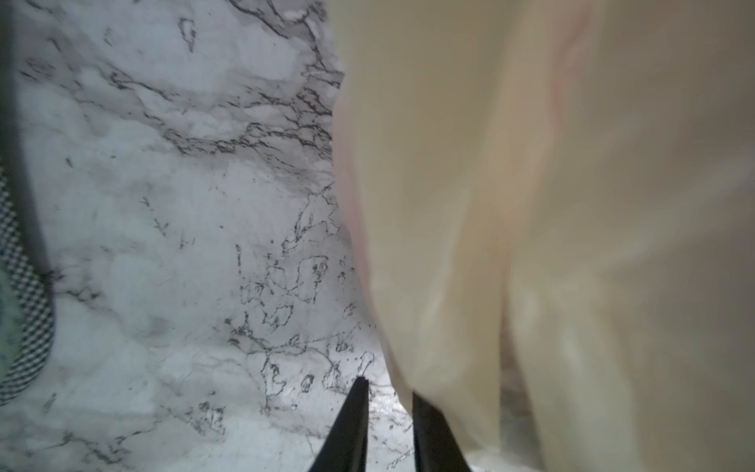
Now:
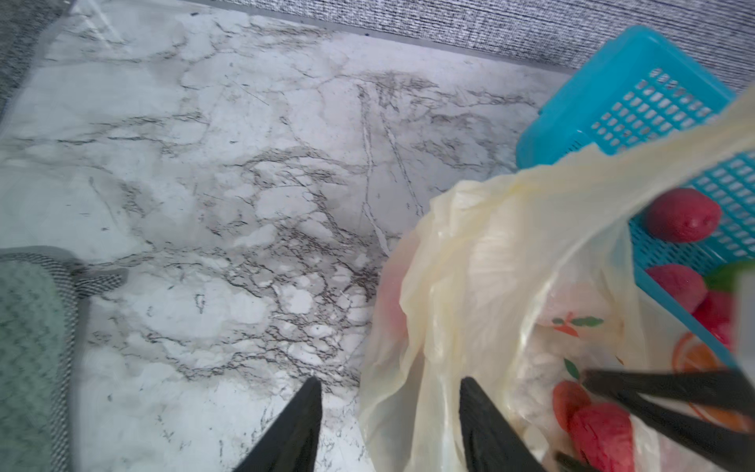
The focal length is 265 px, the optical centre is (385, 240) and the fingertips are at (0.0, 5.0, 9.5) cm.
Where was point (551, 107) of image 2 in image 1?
out of view
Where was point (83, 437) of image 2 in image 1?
[41, 210]
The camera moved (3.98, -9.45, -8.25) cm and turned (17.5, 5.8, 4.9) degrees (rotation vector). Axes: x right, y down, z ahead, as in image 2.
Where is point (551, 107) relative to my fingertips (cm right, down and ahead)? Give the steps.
Same point in image 1: out of view, so can't triangulate
Estimated depth ≈ 22.4 cm
Right of the camera ≈ 14.0 cm
Down from the camera ≈ -10.6 cm
Offset = (right, down, depth) - fingertips = (14.0, -10.6, 22.4) - (0.0, 5.0, 9.5) = (14.0, -15.6, 12.9) cm
Between the fingers? no
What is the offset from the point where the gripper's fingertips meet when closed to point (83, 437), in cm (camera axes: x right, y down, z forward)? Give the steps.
Same point in image 1: (41, 210)
Lens distortion: small
With the camera's turn undone = (41, 210) rotated by (-17.5, -5.8, -4.9) degrees = (-54, 331)
Disparity in x = -54 - 83 = -137 px
Pixels from centre = -54 - 385 = -439 px
Depth = (focal length · move right - pixels from centre · move ahead) / disparity = (265 · 3.98 - (-439) · (-8.25)) / (-137) = (1054.7 - 3621.75) / (-137) = -2567.05 / (-137) = 18.7 cm
Right of the camera ≈ -21.5 cm
Down from the camera ≈ 13.0 cm
Offset = (right, down, depth) - fingertips = (-21.5, 13.0, 18.7) - (0.0, 5.0, 9.5) = (-21.5, 8.0, 9.2) cm
Between the fingers? no
